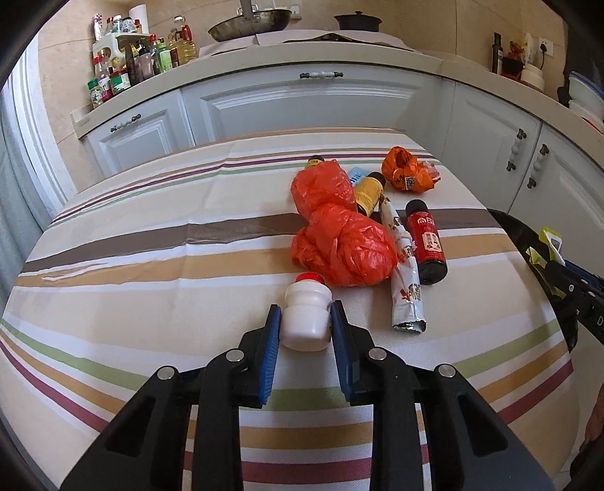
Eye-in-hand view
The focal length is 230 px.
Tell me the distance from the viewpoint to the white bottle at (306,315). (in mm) I'd estimate 106 mm.
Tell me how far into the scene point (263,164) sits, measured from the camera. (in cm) Estimated at 27.0 cm.
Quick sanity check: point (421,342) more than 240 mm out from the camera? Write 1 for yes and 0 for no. 0
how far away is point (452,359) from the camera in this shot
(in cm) Maybe 10.3 cm.
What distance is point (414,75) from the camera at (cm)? I'd estimate 50.0 cm.
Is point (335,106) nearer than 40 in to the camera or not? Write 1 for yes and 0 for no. 1
